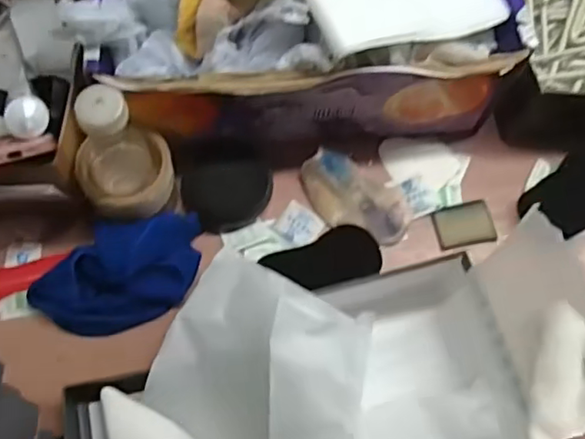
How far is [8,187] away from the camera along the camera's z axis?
0.562 metres

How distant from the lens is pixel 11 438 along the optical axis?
1.346 feet

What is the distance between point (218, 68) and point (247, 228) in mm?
171

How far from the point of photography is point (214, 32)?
528 mm

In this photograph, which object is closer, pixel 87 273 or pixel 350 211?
pixel 87 273

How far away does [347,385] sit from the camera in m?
0.457

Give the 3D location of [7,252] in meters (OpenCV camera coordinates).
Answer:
(-0.293, 0.034, 0.613)

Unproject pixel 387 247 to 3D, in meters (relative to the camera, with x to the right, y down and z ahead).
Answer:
(0.095, 0.028, 0.633)

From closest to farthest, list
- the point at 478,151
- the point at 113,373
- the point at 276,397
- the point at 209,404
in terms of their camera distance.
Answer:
the point at 276,397 → the point at 209,404 → the point at 113,373 → the point at 478,151

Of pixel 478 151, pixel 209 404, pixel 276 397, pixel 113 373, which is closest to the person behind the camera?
pixel 276 397

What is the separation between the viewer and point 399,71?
21.86 inches

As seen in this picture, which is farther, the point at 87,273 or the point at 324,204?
the point at 324,204

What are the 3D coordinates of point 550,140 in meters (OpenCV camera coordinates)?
(0.272, -0.085, 0.670)

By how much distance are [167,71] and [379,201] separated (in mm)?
249

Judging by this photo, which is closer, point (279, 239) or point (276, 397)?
point (276, 397)

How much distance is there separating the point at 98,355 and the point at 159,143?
22.1cm

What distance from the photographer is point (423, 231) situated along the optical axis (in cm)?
64.9

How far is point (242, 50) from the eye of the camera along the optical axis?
564 millimetres

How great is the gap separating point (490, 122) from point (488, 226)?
0.123 meters

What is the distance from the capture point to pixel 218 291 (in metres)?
0.540

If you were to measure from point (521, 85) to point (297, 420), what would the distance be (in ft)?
1.272

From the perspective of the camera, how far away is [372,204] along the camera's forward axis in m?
0.634

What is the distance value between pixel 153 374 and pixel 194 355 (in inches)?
1.70
